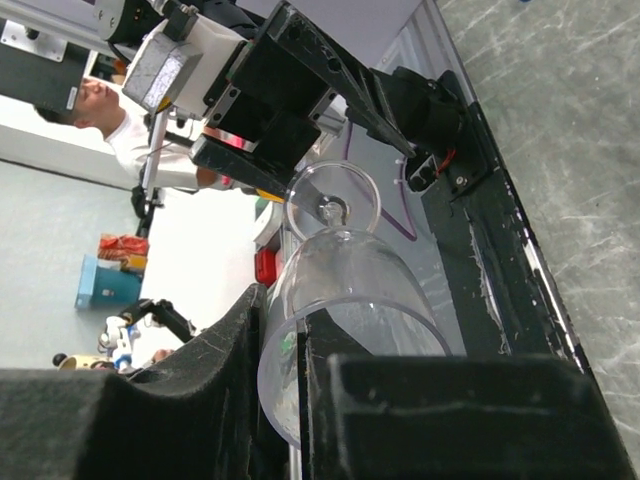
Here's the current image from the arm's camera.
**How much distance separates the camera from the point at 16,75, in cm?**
About 85.3cm

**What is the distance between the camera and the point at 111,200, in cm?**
About 314.3cm

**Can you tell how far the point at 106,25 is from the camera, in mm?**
About 295mm

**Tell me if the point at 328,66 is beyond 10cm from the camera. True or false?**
True

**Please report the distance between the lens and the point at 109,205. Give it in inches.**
About 122.6in

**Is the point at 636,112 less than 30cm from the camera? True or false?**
False

